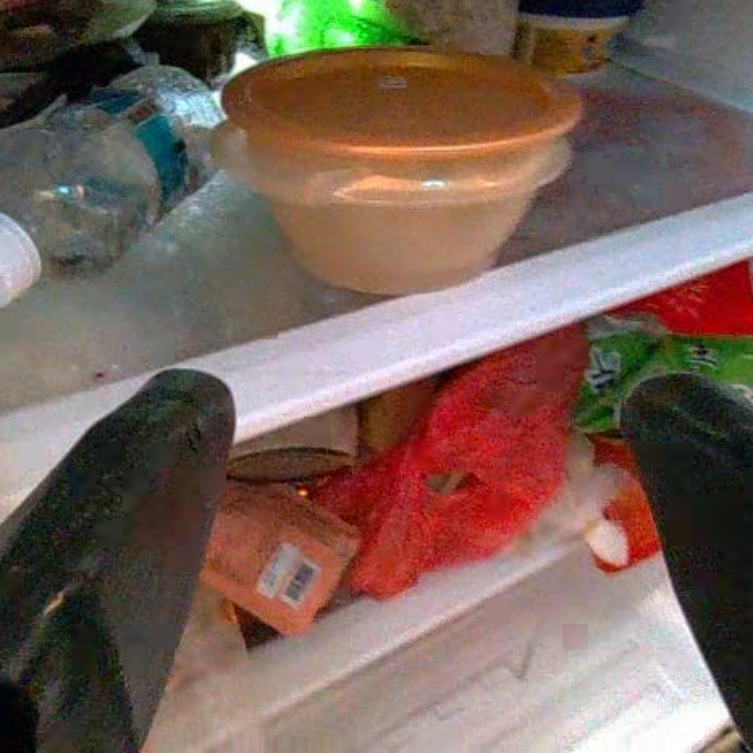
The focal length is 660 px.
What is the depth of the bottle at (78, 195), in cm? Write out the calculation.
Actual size ≈ 5.4 cm
Endpoints: (42, 126), (114, 262)
Size in pixels = sqrt((114 - 42)^2 + (262 - 126)^2) = 154 px
Distance = focal length * actual size / size in pixels = 660 * 5.4 / 154 = 23.1 cm
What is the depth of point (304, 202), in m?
0.204
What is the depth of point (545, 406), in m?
0.370
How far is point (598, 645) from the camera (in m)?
0.654
